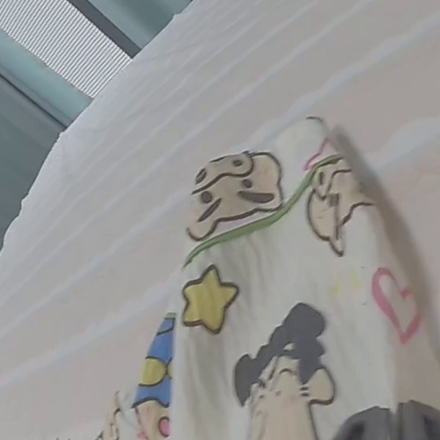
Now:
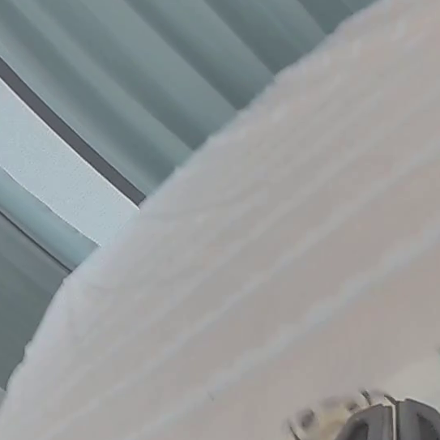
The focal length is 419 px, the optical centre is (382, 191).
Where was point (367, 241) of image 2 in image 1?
[356, 42]
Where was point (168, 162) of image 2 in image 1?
[168, 12]
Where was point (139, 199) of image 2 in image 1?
[137, 51]
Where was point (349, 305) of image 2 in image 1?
[332, 95]
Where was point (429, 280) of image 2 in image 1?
[411, 66]
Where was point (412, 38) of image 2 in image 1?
out of view
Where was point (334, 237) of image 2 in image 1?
[324, 43]
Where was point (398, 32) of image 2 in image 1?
out of view
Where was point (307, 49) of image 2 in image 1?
out of view
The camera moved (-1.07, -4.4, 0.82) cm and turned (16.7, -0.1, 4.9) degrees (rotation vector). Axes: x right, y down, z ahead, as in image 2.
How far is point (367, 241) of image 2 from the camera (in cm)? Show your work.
In image 1: (356, 42)
Lens distortion: too large to triangulate
Estimated depth ≈ 25.1 cm
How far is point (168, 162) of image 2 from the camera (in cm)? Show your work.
In image 1: (168, 12)
Lens distortion: too large to triangulate
Estimated depth ≈ 131.1 cm
